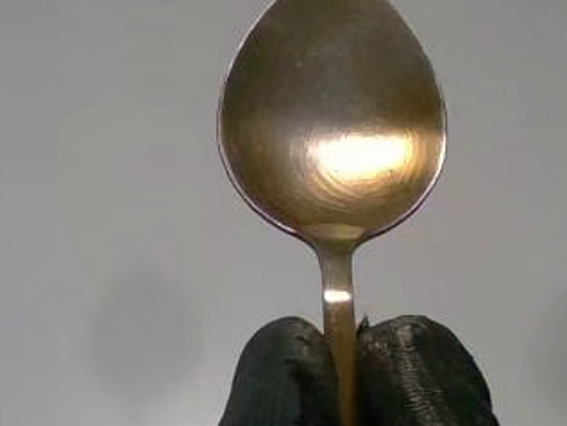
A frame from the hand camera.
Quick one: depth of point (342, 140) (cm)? 12.2 cm
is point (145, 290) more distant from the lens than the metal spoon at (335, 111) yep
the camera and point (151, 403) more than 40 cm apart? nope
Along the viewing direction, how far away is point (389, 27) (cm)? 13.2 cm
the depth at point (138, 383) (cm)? 23.4 cm
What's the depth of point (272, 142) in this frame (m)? 0.123 m
